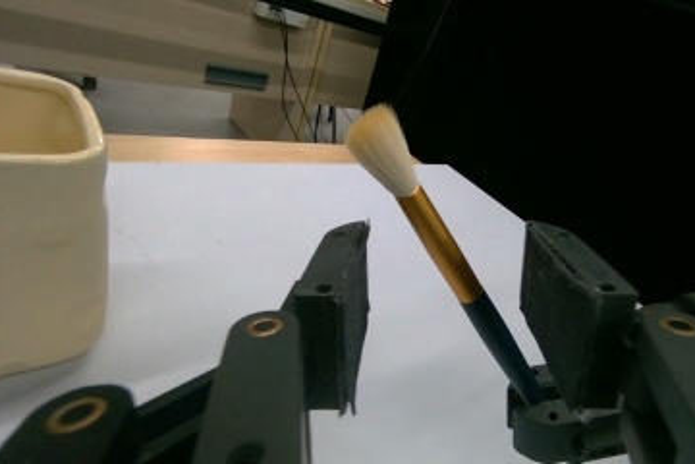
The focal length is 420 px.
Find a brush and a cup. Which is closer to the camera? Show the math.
Brush: at (377, 140), depth ≈ 8.5 cm
Cup: at (49, 138), depth ≈ 19.5 cm
Comparison: 8.5 < 19.5
Closer: brush
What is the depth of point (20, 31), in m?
1.012
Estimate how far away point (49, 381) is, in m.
0.186
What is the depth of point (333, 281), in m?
0.077
